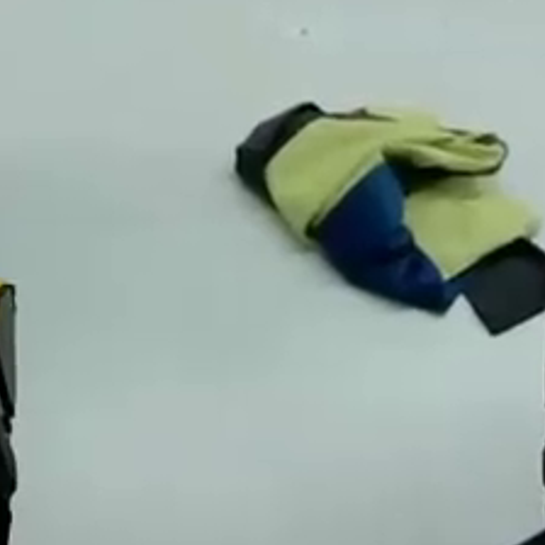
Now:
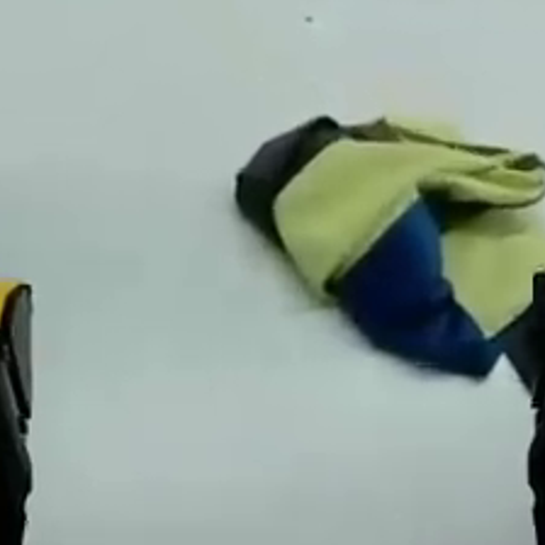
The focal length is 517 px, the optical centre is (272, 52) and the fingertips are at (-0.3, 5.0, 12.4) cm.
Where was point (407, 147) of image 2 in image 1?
[378, 124]
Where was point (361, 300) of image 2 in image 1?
[334, 243]
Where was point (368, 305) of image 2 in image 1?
[340, 247]
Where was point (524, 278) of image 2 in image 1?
[483, 235]
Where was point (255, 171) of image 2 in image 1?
[251, 145]
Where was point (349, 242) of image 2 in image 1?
[323, 196]
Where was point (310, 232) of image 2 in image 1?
[293, 190]
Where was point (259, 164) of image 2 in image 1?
[254, 139]
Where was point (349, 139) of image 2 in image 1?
[327, 119]
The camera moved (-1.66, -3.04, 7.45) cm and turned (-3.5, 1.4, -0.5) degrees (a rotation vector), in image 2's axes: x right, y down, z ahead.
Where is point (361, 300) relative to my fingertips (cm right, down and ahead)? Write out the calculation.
In image 1: (334, 243)
Lens distortion: too large to triangulate
Depth by eye ≈ 26.1 cm
Right of the camera ≈ 5.0 cm
Down from the camera ≈ 13.8 cm
From the fingertips = (right, down, depth) - fingertips = (5.0, 13.8, 26.1) - (-0.3, 5.0, 12.4) = (5.3, 8.8, 13.7) cm
Between the fingers? no
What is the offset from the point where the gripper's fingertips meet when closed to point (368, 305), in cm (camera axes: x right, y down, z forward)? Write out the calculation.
In image 1: (340, 247)
Lens distortion: too large to triangulate
Depth by eye ≈ 25.8 cm
Right of the camera ≈ 5.3 cm
Down from the camera ≈ 14.0 cm
From the fingertips = (right, down, depth) - fingertips = (5.3, 14.0, 25.8) - (-0.3, 5.0, 12.4) = (5.6, 9.0, 13.4) cm
Between the fingers? no
